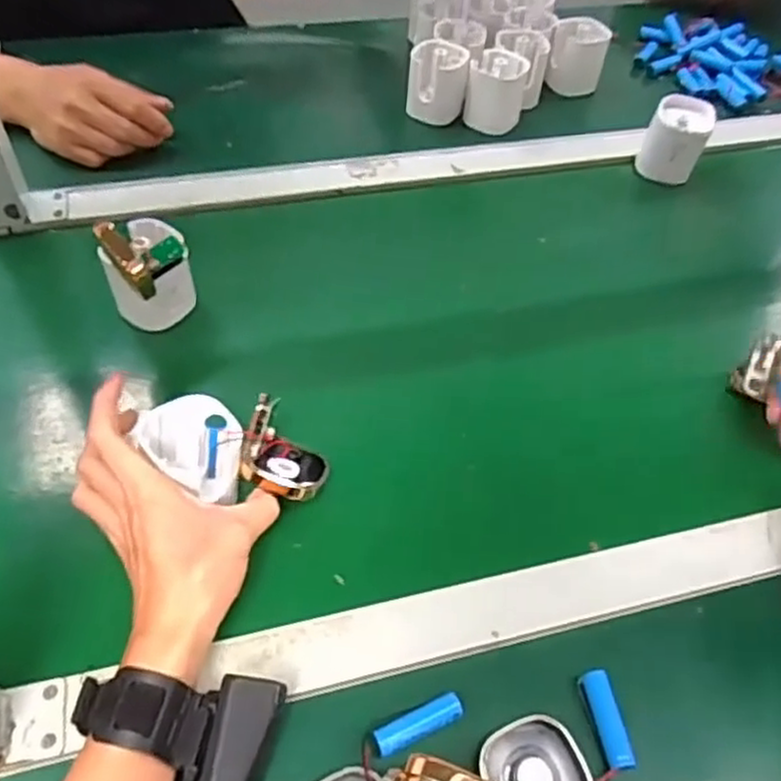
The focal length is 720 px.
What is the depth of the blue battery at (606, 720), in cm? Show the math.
Opposite edges: (589, 670), (625, 770)
Real size: about 5.9 cm
Apparent size = sqrt((625 - 589)^2 + (770 - 670)^2) = 106 px
Depth = focal length * real size / apparent size = 720 * 5.9 / 106 = 40.1 cm
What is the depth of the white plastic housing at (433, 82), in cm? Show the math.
Opposite edges: (437, 38), (437, 126)
Real size: about 9.4 cm
Apparent size = 126 - 38 = 88 px
Depth = focal length * real size / apparent size = 720 * 9.4 / 88 = 76.9 cm
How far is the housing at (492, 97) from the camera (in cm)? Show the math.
Opposite edges: (502, 48), (488, 136)
Real size: about 9.4 cm
Apparent size = sqrt((502 - 488)^2 + (136 - 48)^2) = 89 px
Depth = focal length * real size / apparent size = 720 * 9.4 / 89 = 76.0 cm
